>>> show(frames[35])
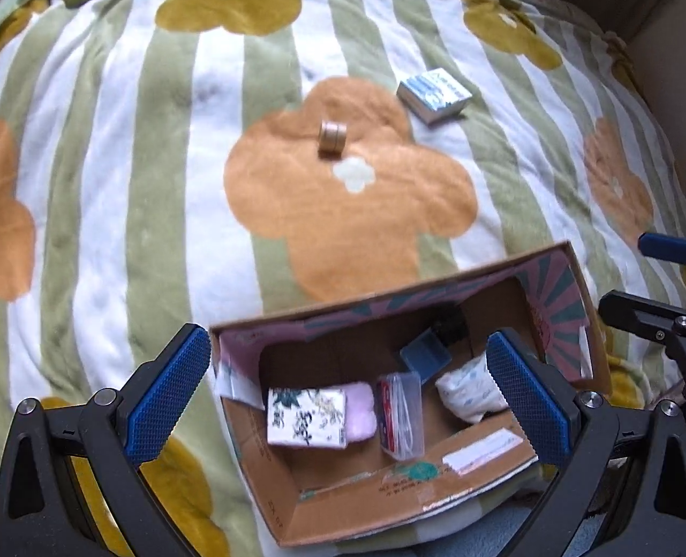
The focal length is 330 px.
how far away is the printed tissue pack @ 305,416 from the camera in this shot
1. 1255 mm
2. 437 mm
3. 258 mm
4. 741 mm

3

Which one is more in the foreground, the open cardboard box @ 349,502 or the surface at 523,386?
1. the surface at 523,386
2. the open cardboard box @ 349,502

1

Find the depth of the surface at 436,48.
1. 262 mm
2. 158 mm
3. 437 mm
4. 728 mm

3

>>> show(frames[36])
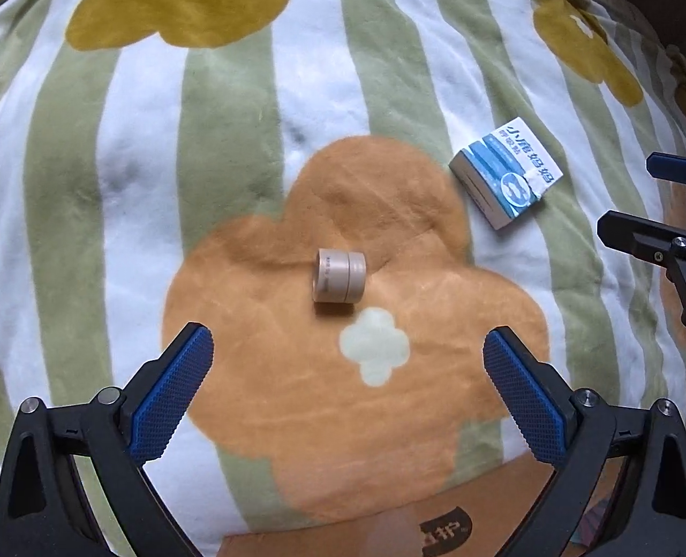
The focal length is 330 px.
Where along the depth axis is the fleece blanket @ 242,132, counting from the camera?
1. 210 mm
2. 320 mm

1

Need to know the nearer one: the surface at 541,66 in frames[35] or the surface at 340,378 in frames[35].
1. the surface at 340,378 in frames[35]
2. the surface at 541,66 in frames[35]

1

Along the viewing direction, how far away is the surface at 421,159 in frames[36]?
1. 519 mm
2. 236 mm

2

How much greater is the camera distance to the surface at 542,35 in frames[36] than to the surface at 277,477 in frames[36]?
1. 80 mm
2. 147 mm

1

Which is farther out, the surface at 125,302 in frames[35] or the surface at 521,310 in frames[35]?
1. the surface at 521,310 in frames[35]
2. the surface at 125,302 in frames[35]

1

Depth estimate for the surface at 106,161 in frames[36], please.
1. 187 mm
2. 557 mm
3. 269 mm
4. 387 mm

1

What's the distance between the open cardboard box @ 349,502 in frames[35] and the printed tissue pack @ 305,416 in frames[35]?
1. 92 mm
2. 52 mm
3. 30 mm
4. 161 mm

1

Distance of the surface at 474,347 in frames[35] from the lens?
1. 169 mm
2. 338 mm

2

